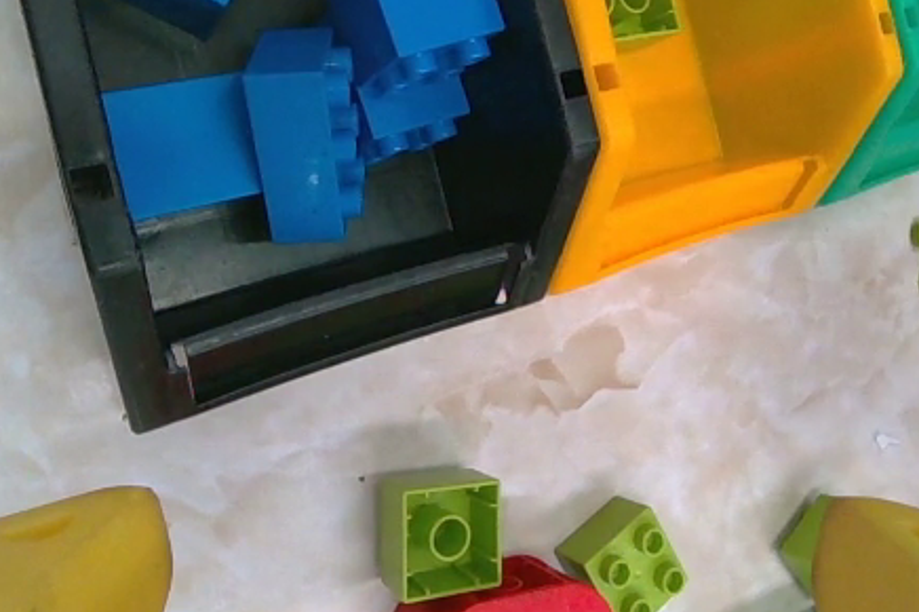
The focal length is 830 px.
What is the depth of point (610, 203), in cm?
22.4
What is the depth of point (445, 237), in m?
0.267
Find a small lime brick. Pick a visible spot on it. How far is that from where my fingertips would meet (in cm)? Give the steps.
Where the fingertips would meet: pixel (492, 535), depth ≈ 9.4 cm
Small lime brick: pixel (437, 511), depth ≈ 24.4 cm
Forward = object depth − fingertip depth = 24.4 − 9.4 = 15.0 cm
Right of the fingertips ≈ -1.5 cm
Down from the fingertips ≈ 4.8 cm
Straight-line distance = √(forward² + right² + down²) = √(15.0² + (-1.5)² + 4.8²) = 15.8 cm
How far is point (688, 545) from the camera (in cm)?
30.8
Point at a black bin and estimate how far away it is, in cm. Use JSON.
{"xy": [441, 226], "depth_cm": 26.7}
